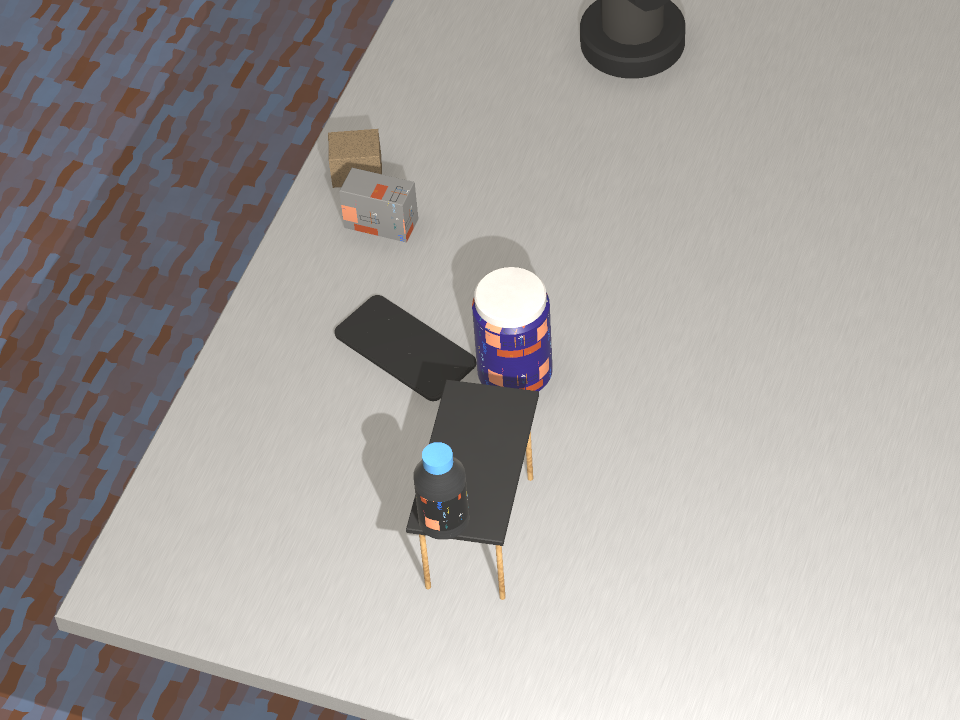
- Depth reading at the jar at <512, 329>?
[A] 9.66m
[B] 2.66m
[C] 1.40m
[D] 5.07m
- [B]
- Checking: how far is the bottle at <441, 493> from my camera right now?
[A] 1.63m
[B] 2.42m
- [B]
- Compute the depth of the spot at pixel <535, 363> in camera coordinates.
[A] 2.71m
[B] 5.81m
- [A]
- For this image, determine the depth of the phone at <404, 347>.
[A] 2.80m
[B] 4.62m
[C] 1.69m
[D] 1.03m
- [A]
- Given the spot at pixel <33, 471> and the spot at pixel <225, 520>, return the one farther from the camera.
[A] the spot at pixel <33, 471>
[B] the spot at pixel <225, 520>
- [A]
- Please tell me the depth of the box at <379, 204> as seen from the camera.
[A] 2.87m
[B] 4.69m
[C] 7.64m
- [A]
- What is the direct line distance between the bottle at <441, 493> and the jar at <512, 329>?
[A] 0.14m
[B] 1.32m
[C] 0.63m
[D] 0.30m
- [D]
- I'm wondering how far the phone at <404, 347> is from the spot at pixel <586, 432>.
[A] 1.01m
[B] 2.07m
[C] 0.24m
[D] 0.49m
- [C]
